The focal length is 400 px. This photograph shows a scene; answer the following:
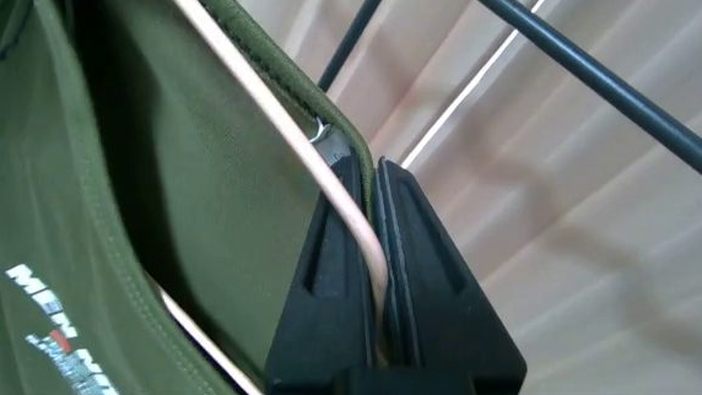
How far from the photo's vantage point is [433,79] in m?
0.701

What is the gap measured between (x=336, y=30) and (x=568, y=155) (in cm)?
48.1

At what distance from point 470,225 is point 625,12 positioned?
1.315 ft

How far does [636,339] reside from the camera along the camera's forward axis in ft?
2.165

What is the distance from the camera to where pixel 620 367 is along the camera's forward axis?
2.272 ft

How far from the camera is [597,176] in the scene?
1.971 feet

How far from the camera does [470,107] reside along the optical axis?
67.2cm

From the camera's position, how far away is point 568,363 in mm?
745

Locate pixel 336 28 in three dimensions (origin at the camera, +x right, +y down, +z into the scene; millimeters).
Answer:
(-29, -336, 781)

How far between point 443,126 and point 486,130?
0.076 metres

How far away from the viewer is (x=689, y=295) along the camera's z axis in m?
0.593

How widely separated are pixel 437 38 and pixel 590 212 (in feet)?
1.220

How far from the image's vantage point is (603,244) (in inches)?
25.32

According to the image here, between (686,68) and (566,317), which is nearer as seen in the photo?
(686,68)

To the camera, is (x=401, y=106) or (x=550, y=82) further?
(x=401, y=106)

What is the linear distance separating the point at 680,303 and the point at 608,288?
9.1 cm

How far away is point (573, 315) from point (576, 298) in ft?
0.116

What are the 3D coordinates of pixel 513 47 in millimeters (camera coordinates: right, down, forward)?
(246, -228, 602)

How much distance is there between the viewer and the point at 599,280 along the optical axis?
2.178ft

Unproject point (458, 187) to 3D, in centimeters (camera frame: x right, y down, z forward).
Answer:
(20.0, -2.0, 75.0)

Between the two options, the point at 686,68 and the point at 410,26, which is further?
the point at 410,26
